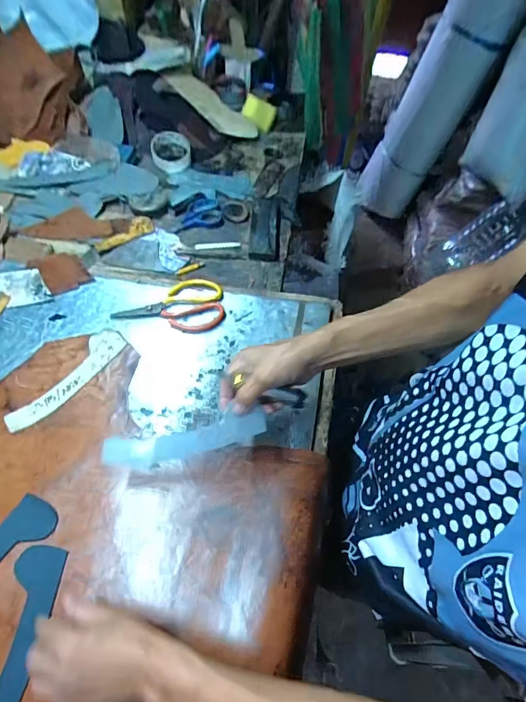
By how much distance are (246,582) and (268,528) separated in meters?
0.07

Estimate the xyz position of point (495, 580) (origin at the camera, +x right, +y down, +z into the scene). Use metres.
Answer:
(0.152, 0.151, 0.222)

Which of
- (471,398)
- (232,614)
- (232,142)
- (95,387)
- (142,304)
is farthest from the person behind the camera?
(232,142)

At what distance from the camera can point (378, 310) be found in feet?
1.50

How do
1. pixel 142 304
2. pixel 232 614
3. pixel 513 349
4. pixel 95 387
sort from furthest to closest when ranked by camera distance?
1. pixel 142 304
2. pixel 95 387
3. pixel 232 614
4. pixel 513 349

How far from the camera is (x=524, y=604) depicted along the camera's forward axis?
0.20 m

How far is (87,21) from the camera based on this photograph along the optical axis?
1.03 m

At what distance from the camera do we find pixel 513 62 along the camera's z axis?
1.50m

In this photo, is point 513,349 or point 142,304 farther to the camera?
point 142,304

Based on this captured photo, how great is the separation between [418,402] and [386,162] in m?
1.87

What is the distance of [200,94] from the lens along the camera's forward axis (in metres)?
1.01

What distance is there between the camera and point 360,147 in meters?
2.26

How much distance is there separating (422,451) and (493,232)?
156.4 centimetres

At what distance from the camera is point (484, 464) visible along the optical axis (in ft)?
0.84

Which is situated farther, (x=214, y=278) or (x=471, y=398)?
(x=214, y=278)

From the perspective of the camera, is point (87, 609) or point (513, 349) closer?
point (513, 349)

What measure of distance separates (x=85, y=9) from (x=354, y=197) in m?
0.72

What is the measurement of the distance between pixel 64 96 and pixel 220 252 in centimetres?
54.0

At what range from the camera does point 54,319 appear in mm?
657

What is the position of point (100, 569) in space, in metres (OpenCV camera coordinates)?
(-0.200, 0.271, 0.427)

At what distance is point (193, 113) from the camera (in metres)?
0.99

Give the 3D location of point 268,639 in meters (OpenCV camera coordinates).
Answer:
(0.006, 0.330, 0.377)

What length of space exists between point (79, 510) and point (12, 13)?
1.11 metres
